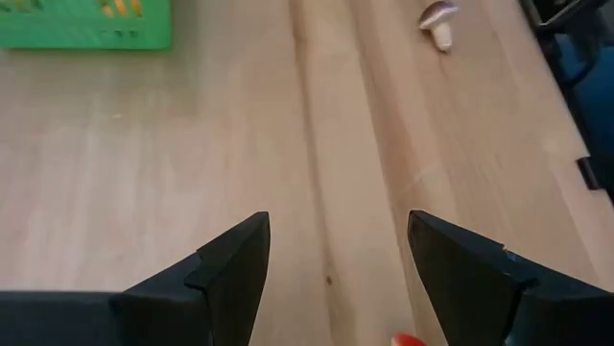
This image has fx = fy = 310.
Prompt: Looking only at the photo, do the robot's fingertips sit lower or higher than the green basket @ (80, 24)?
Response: Lower

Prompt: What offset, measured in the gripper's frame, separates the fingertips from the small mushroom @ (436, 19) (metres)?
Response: Right 0.086m, up 0.087m and forward 0.166m

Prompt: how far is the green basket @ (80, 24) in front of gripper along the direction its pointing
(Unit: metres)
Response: About 0.077m

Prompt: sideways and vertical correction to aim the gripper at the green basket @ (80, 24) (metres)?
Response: Left 0.128m and up 0.074m

